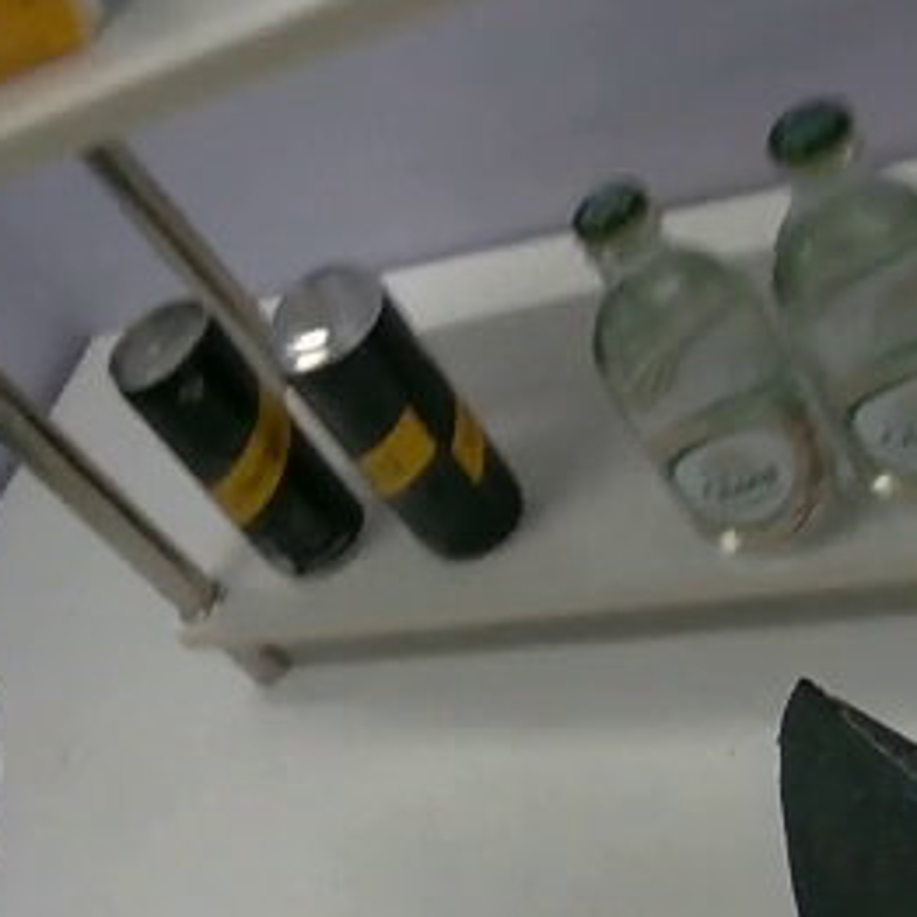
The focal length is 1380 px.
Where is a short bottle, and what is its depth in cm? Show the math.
Pixel: (698, 369)
Edges: (620, 405), (775, 324)
Size in pixels = sqrt((775 - 620)**2 + (405 - 324)**2) = 175 px
Physical size ~ 6.1 cm
Distance = focal length * physical size / size in pixels = 1380 * 6.1 / 175 = 48.1 cm
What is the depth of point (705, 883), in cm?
55.3
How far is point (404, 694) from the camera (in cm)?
70.4
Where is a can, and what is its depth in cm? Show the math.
Pixel: (348, 348)
Edges: (349, 449), (448, 378)
Size in pixels = sqrt((448 - 349)**2 + (449 - 378)**2) = 122 px
Physical size ~ 5.2 cm
Distance = focal length * physical size / size in pixels = 1380 * 5.2 / 122 = 58.8 cm
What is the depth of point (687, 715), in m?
0.607
